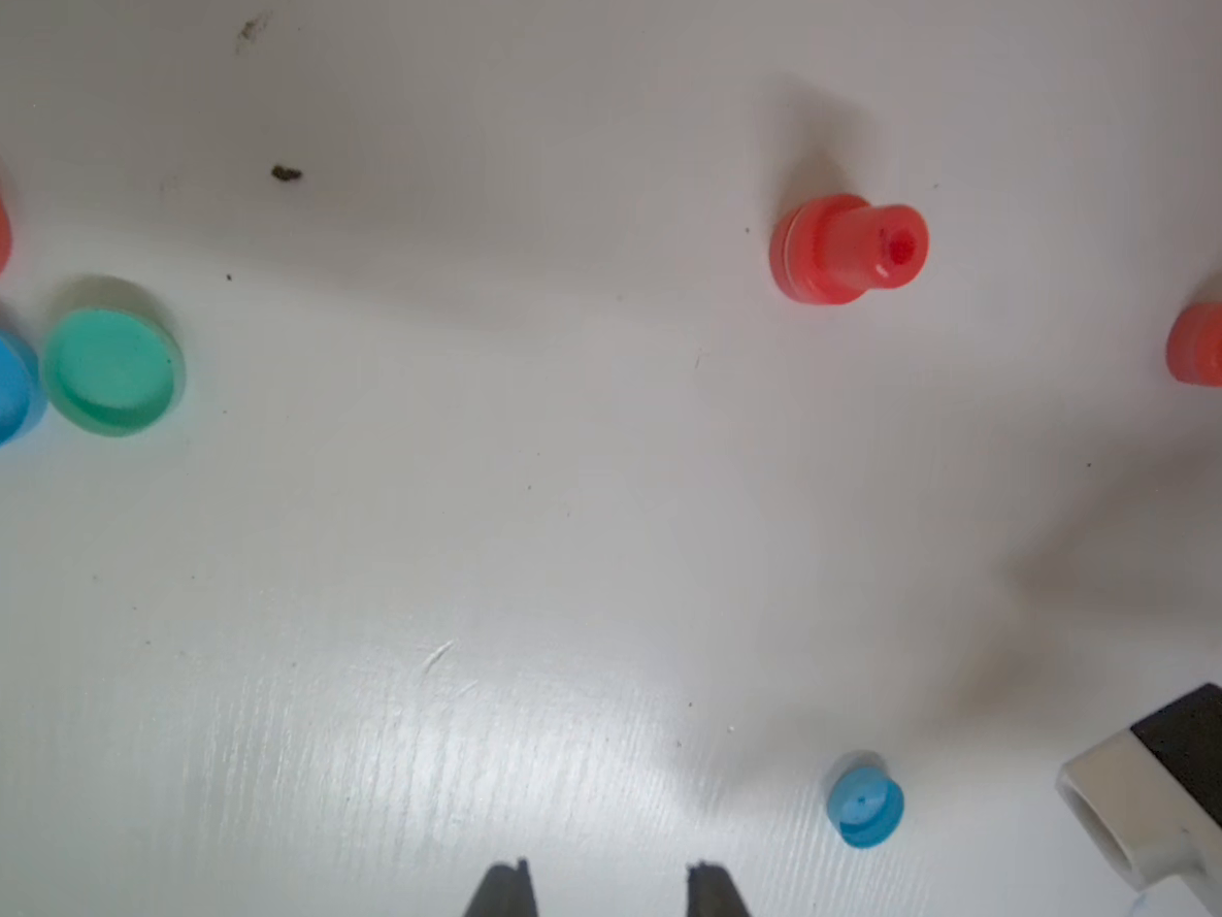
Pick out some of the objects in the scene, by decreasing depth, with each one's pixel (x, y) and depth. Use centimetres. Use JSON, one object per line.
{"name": "blue plastic cap", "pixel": [865, 806], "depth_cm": 24.5}
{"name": "red plastic nozzle", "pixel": [829, 250], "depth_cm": 17.4}
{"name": "green plastic cap", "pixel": [109, 372], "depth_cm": 15.5}

